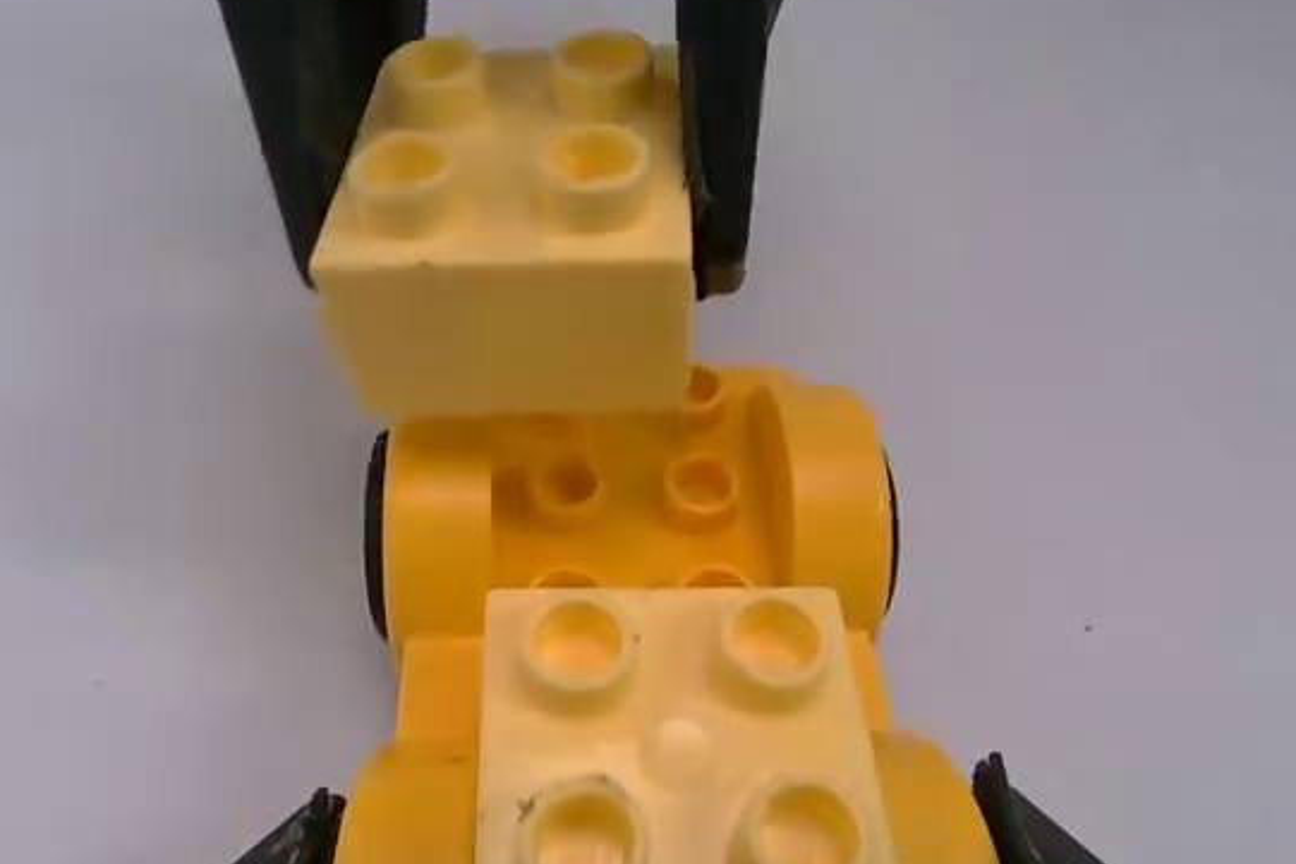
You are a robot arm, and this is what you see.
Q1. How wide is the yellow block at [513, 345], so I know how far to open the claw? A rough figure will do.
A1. about 3 cm

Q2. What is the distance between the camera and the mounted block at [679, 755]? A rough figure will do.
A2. about 7 cm

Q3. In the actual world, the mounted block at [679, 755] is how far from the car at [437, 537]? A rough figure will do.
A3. about 4 cm

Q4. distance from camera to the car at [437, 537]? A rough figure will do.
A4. about 10 cm

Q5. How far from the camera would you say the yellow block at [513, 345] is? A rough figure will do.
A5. about 9 cm

